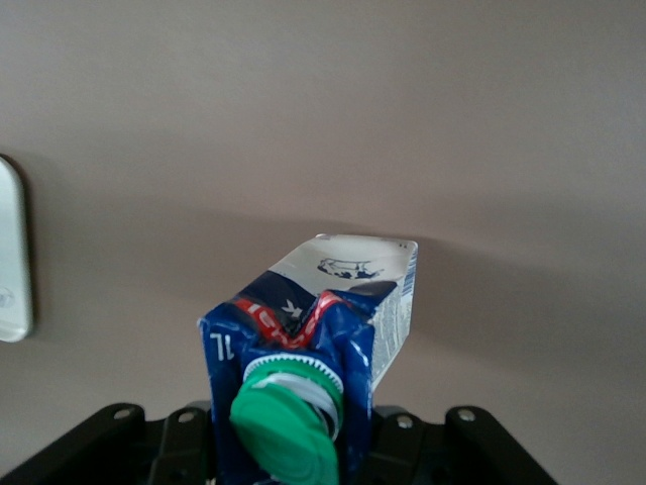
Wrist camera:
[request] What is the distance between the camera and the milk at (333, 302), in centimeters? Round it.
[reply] 12
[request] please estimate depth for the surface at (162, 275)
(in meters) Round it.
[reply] 0.40
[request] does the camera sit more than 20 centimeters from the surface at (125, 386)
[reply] yes
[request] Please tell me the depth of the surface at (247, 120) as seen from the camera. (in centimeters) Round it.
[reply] 33
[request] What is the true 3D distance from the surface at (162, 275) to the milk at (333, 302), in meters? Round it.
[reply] 0.33
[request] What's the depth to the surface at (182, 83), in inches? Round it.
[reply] 13
